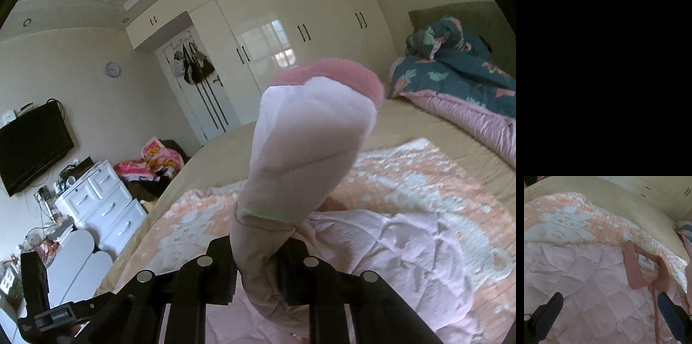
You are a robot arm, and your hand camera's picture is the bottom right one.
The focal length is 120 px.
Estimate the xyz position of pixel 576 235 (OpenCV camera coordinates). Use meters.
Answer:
(-0.111, -0.086, 0.389)

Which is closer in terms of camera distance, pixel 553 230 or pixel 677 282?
pixel 553 230

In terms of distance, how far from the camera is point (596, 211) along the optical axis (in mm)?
515

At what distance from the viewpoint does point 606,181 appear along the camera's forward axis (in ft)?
3.792

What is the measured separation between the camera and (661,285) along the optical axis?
1.280 feet

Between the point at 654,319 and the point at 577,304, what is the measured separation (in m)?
0.235

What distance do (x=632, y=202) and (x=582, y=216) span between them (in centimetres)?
76.3

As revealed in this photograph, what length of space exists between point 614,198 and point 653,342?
36.79 inches

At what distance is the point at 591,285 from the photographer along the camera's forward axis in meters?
0.270

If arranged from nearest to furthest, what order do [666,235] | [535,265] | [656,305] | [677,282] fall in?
[535,265] → [656,305] → [677,282] → [666,235]

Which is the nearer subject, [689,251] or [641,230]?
[641,230]

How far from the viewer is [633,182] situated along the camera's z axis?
197.3cm

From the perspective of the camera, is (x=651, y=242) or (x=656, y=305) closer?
(x=656, y=305)

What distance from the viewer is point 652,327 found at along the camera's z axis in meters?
0.278

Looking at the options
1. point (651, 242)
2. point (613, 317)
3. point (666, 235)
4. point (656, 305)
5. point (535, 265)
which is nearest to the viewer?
point (535, 265)

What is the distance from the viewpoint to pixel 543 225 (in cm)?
33.9

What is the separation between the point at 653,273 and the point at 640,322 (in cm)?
21.6

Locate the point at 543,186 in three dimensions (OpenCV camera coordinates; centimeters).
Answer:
(-39.6, -44.9, 51.4)

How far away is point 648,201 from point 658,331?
8.519 ft

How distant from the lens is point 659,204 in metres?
2.226

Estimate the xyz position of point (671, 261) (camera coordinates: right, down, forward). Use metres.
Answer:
(0.355, 0.008, 0.582)

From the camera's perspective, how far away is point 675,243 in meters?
0.904

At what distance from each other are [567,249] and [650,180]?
2.471 metres
